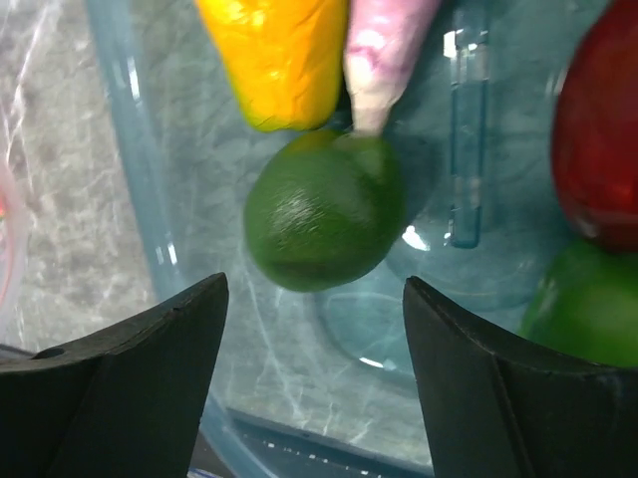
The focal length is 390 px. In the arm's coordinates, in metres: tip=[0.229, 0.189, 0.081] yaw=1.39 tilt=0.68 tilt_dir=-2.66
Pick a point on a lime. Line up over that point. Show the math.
Lime: at (324, 209)
Where the gripper would land: (328, 271)
Gap right in the picture ≈ 0.000 m
Gap up in the picture ≈ 0.027 m
Picture right, in the arm's axes = (cos(yaw), sin(yaw)) = (cos(1.39), sin(1.39)) = (0.180, 0.984)
Picture up, in the arm's axes = (-sin(yaw), cos(yaw)) = (-0.984, 0.180)
Move = gap right × picture right + gap up × picture up = 0.000 × (0.180, 0.984) + 0.027 × (-0.984, 0.180) = (-0.027, 0.005) m
Target = tip + move = (0.229, 0.189) + (-0.027, 0.005) = (0.202, 0.194) m
Distance to move = √((-0.027)² + 0.005²) = 0.027 m
Lined up before moving (within 0.02 m)? 0.027 ≥ 0.02, so no
